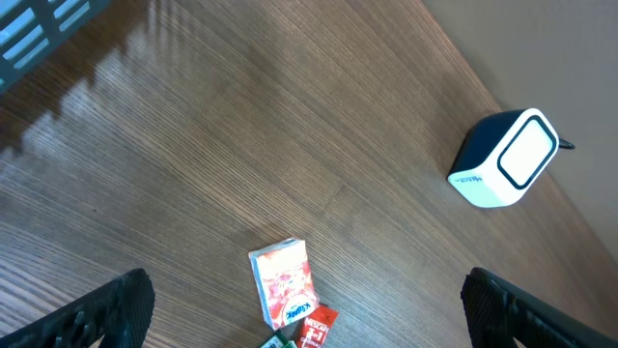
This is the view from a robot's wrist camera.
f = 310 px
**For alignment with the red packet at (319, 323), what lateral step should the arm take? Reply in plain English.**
Measured left/right from the fingertips, the red packet at (319, 323) sits 9 mm right.

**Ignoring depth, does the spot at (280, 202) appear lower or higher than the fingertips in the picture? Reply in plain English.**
The spot at (280, 202) is higher in the picture.

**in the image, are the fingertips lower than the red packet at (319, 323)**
No.

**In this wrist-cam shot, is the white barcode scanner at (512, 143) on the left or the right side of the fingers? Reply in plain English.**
To grasp the white barcode scanner at (512, 143), the jaws have to slide right.

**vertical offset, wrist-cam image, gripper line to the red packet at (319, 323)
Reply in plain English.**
The vertical component of the red packet at (319, 323)'s offset from the gripper axis, in the wrist image, is 219 mm down.

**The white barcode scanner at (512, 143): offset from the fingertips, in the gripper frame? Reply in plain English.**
Using the gripper's own axes, the move from the fingertips to the white barcode scanner at (512, 143) is 253 mm right, 65 mm down and 299 mm forward.

